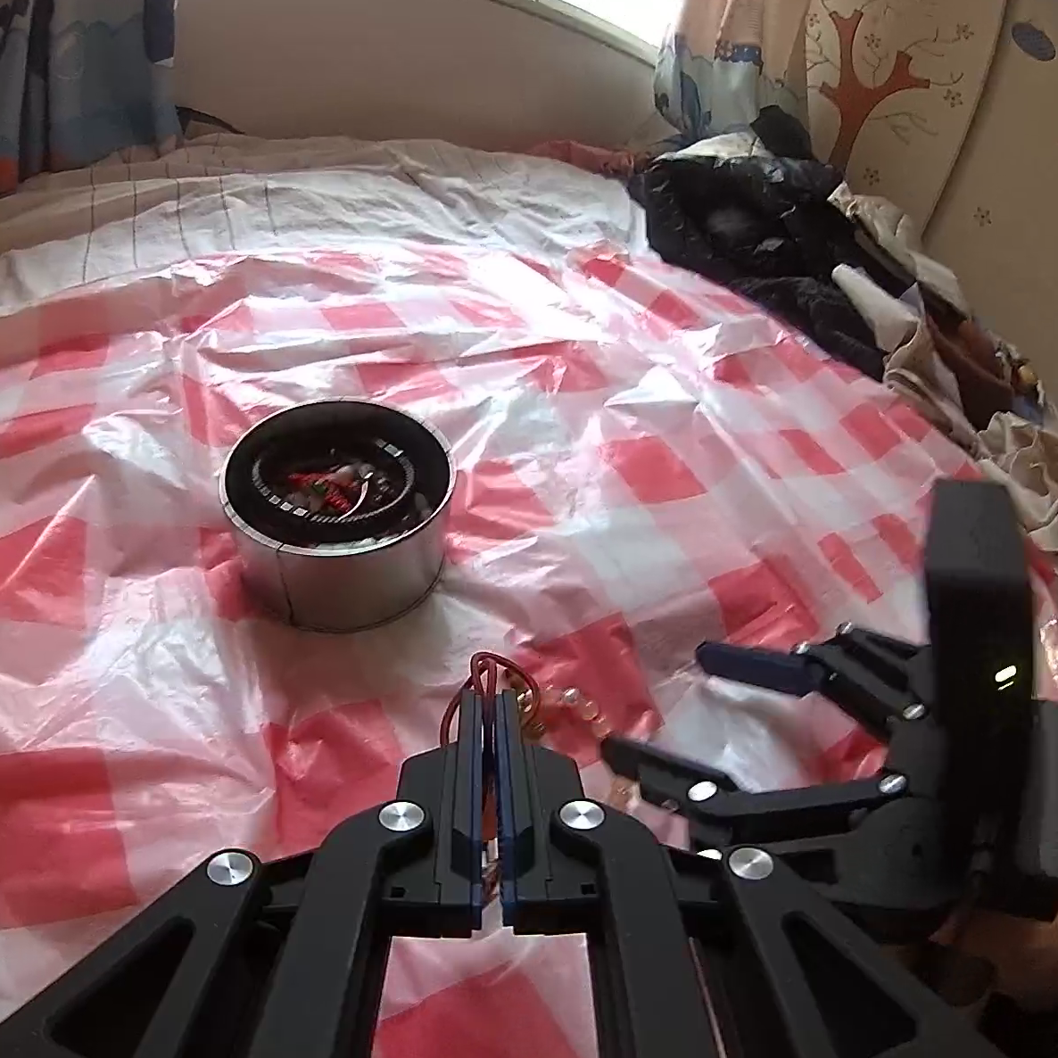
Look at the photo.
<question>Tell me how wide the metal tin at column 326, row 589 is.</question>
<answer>Approximately 9.1 cm</answer>
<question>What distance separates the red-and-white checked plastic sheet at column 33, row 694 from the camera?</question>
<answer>Approximately 13.8 cm</answer>
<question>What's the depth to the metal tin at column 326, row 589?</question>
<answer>Approximately 20.6 cm</answer>
